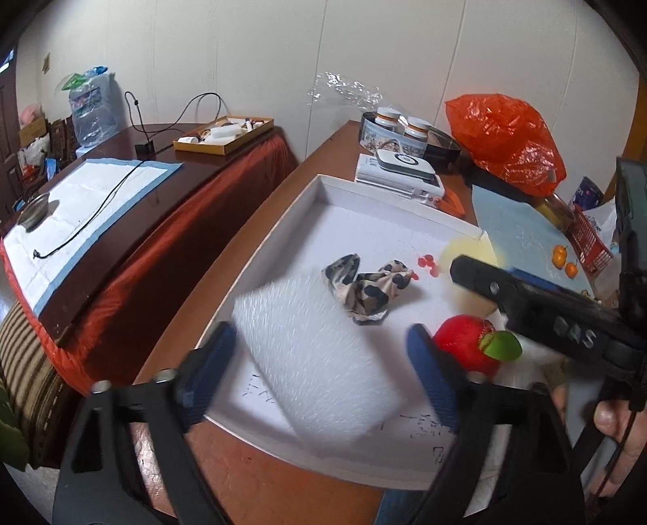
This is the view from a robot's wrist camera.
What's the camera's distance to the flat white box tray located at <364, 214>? 34 centimetres
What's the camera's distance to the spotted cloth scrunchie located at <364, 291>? 21 centimetres
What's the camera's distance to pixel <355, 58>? 54 centimetres
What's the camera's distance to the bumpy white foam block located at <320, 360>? 12 centimetres
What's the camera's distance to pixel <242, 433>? 13 centimetres
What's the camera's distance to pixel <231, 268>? 24 centimetres
